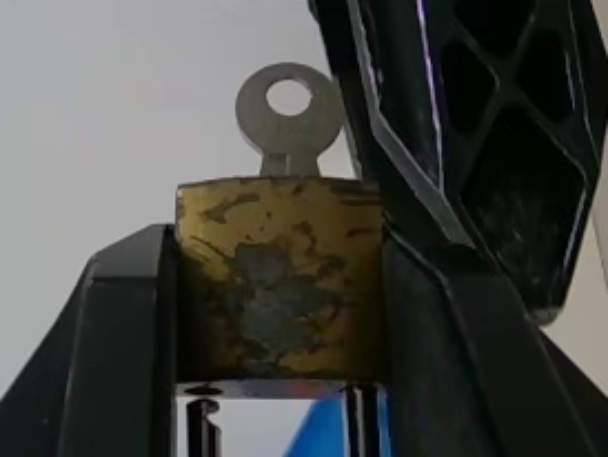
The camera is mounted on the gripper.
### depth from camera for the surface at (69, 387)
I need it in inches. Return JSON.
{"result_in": 2.7}

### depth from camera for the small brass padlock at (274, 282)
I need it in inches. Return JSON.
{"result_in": 3.7}

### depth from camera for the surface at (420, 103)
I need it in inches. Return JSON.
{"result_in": 4.0}

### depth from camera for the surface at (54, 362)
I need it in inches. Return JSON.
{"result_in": 2.8}

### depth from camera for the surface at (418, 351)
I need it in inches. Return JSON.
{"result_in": 3.3}

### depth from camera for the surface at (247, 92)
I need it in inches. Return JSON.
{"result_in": 4.0}

